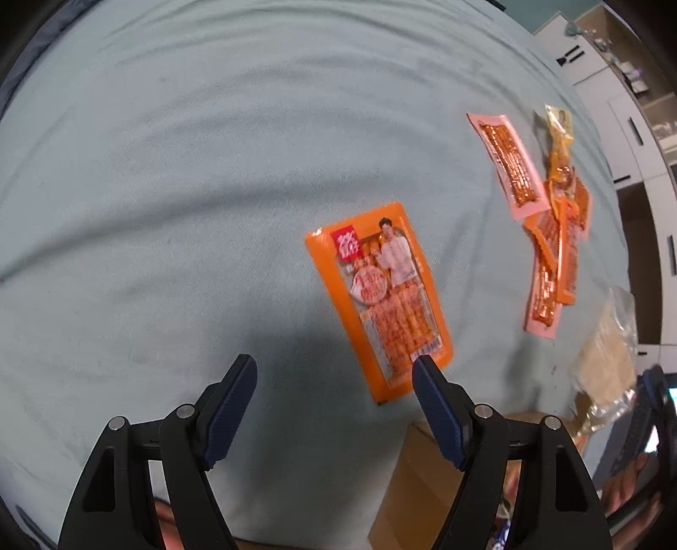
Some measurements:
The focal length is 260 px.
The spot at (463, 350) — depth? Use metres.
Maybe 0.161 metres.

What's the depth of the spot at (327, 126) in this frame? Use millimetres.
Close to 144 millimetres.

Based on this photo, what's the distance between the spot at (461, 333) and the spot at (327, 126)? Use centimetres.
About 16.1 centimetres apart.

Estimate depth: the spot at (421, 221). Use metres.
Somewhere near 0.155 metres.

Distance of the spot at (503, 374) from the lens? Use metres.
0.171 metres or so.

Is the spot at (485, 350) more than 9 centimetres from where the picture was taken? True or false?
True.

